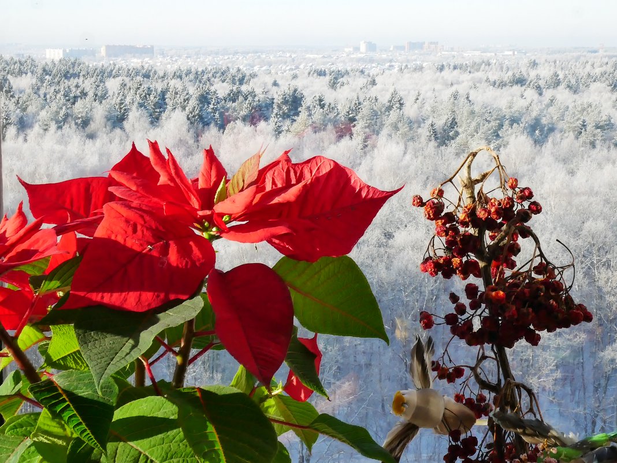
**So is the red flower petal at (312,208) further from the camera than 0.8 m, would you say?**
no

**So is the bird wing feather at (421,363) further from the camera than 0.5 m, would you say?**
yes

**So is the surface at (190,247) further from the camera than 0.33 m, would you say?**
yes

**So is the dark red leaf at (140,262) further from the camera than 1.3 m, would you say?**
no

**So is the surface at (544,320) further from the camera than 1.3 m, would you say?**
no

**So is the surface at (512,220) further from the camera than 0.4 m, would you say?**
yes

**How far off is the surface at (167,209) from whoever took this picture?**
0.592 m

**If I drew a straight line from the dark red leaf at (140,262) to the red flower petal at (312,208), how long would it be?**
0.115 m

